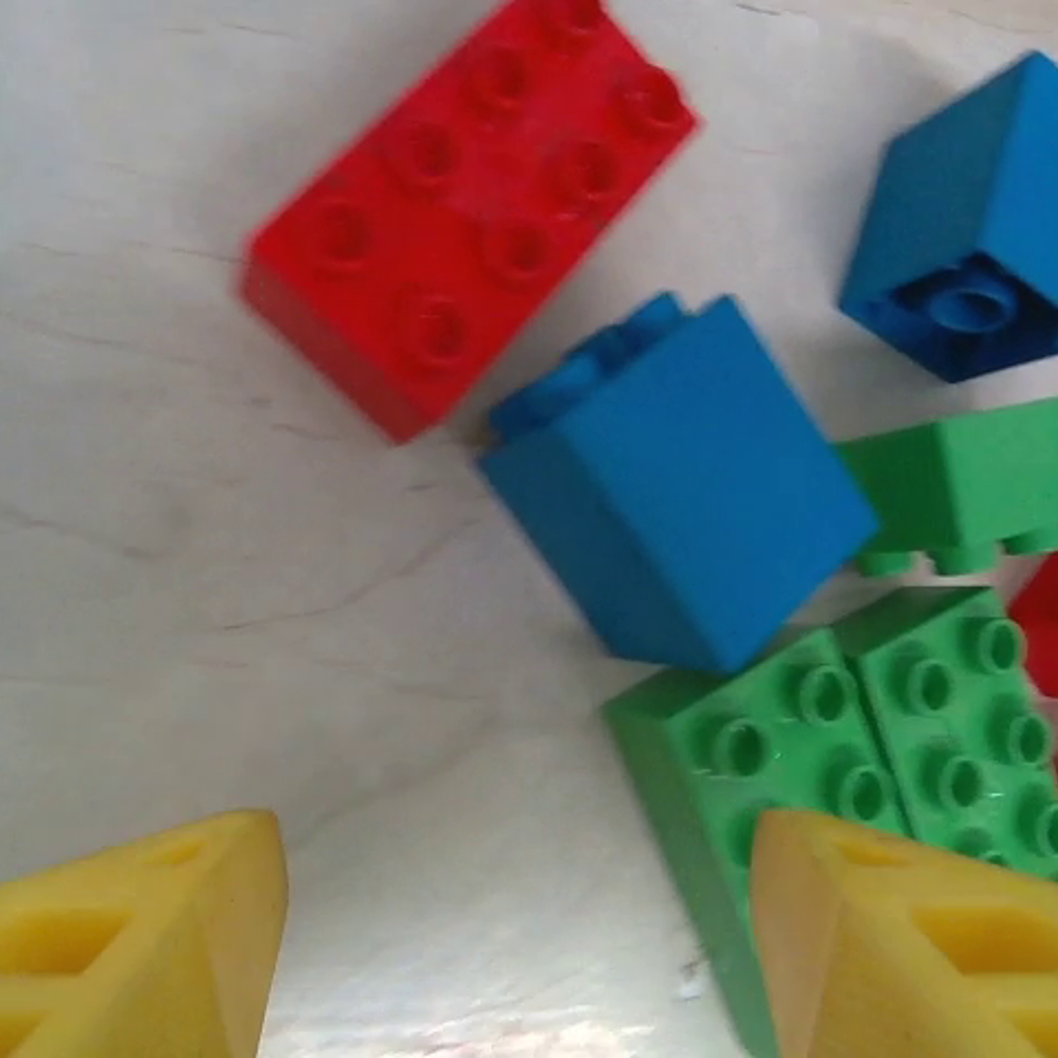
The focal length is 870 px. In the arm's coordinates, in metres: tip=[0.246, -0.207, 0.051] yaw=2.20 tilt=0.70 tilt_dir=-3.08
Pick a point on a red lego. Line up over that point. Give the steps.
Red lego: at (408, 263)
Going straight down, the gripper lands at: (420, 804)
Offset right in the image ≈ -0.010 m
Offset up in the image ≈ 0.070 m
Image right, in the arm's axes = (cos(yaw), sin(yaw)) = (cos(2.20), sin(2.20)) = (-0.589, 0.808)
Image up, in the arm's axes = (-sin(yaw), cos(yaw)) = (-0.808, -0.589)
Move = offset right * image right + offset up * image up = -0.010 * (-0.589, 0.808) + 0.070 * (-0.808, -0.589) = (-0.051, -0.049) m
New position = tip + move = (0.246, -0.207) + (-0.051, -0.049) = (0.195, -0.256) m
Length of the move = sqrt((-0.051)^2 + (-0.049)^2) = 0.071 m
Lined up already (within 0.02 m)? 0.071 >= 0.02, so no
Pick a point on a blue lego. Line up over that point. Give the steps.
Blue lego: at (664, 468)
Going straight down, the gripper lands at: (420, 804)
Offset right in the image ≈ 0.020 m
Offset up in the image ≈ 0.045 m
Image right, in the arm's axes = (cos(yaw), sin(yaw)) = (cos(2.20), sin(2.20)) = (-0.589, 0.808)
Image up, in the arm's axes = (-sin(yaw), cos(yaw)) = (-0.808, -0.589)
Move = offset right * image right + offset up * image up = 0.020 * (-0.589, 0.808) + 0.045 * (-0.808, -0.589) = (-0.048, -0.010) m
New position = tip + move = (0.246, -0.207) + (-0.048, -0.010) = (0.198, -0.217) m
Length of the move = sqrt((-0.048)^2 + (-0.010)^2) = 0.049 m
Lined up already (within 0.02 m)? 0.049 >= 0.02, so no
